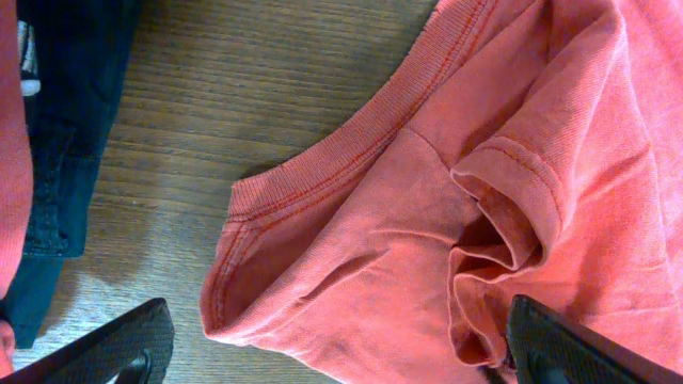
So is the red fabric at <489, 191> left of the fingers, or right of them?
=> right
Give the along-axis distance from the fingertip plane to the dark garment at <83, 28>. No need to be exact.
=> 5 cm
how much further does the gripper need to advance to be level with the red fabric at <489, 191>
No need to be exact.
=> 5 cm
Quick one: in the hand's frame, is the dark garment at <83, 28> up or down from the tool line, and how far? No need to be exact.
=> up 7 cm
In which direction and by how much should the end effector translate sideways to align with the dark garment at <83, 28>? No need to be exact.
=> left 8 cm
